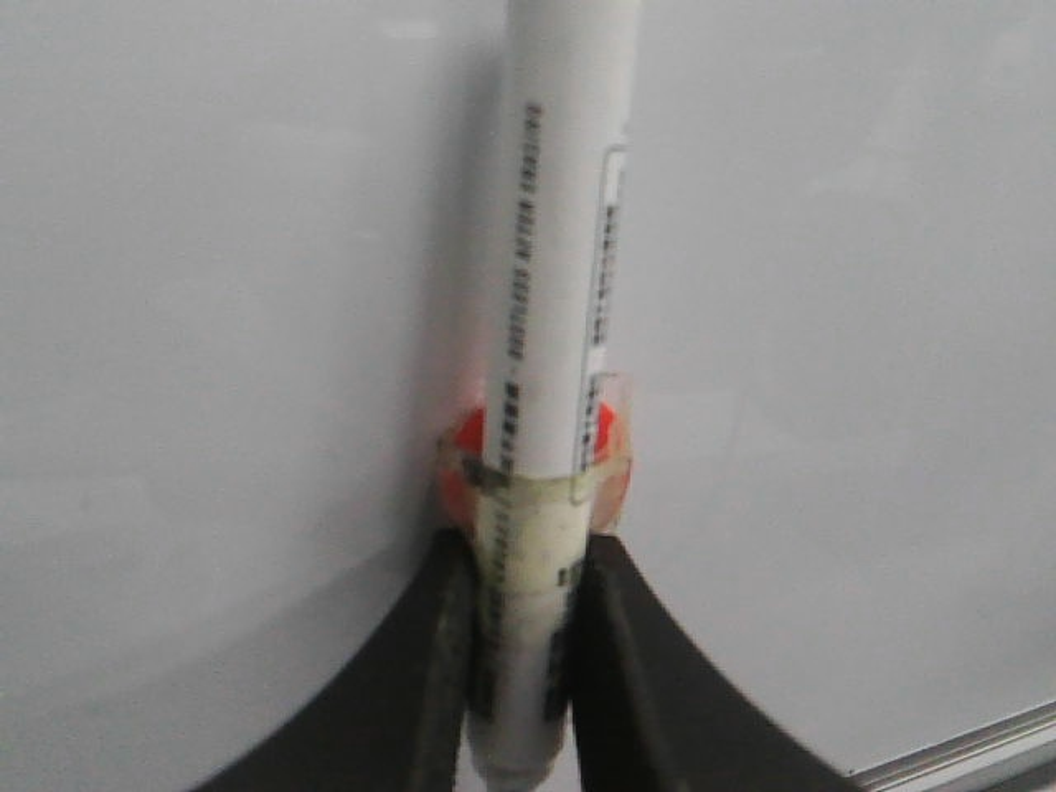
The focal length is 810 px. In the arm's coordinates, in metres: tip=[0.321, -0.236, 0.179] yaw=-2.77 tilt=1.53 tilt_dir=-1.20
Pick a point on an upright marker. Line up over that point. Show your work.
Upright marker: at (553, 299)
Where the gripper would land: (526, 594)
Offset right in the picture ≈ 0.000 m
Offset up in the picture ≈ -0.009 m (measured parallel to the ground, though from here the point appears above the landing spot)
Picture right, in the arm's axes = (cos(yaw), sin(yaw)) = (cos(-2.77), sin(-2.77)) = (-0.932, -0.363)
Picture up, in the arm's axes = (-sin(yaw), cos(yaw)) = (0.363, -0.932)
Move = offset right · picture right + offset up · picture up = 0.000 · (-0.932, -0.363) + (-0.009) · (0.363, -0.932) = (-0.003, 0.008) m
Goal = tip + move = (0.321, -0.236) + (-0.003, 0.008) = (0.318, -0.228) m
Length of the move = √((-0.003)² + 0.008²) = 0.009 m
Lined up before moving (within 0.02 m)? 0.009 < 0.02, so yes
